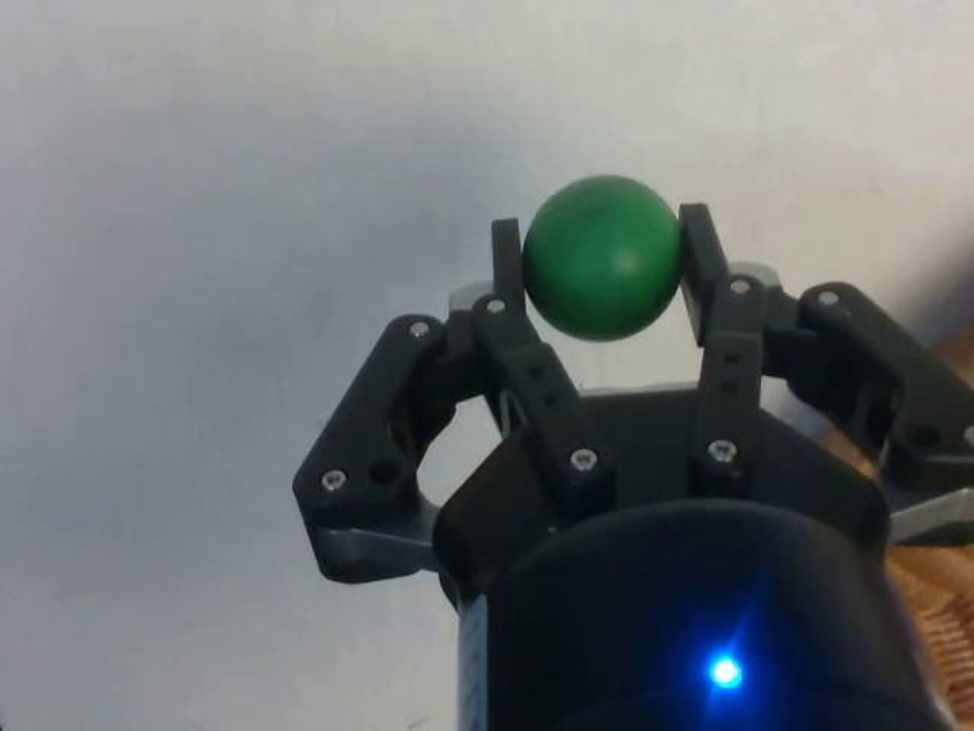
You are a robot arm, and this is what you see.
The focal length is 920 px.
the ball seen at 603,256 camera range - 19.8 centimetres
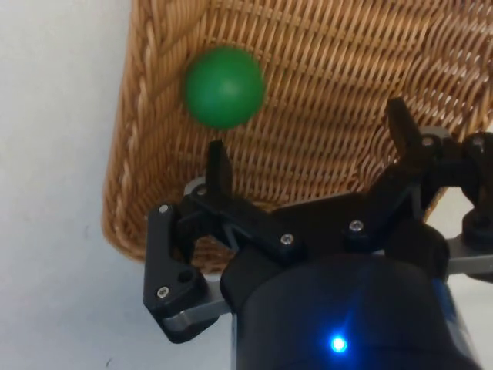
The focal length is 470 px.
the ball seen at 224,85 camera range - 24.9 centimetres
